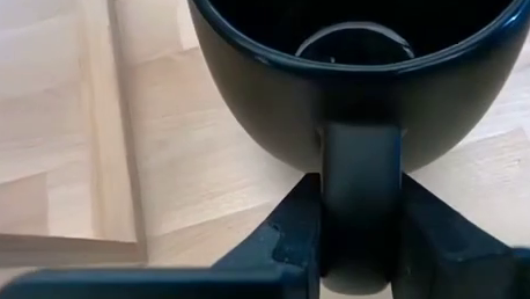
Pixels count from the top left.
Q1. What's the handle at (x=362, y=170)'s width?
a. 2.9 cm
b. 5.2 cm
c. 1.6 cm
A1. c. 1.6 cm

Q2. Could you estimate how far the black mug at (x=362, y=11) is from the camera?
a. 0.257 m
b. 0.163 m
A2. b. 0.163 m

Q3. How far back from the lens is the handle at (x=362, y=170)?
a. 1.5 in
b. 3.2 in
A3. b. 3.2 in

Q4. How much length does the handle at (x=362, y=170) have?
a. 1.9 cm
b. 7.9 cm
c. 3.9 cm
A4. c. 3.9 cm

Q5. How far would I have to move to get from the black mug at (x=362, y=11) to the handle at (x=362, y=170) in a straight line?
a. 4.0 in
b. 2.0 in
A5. a. 4.0 in

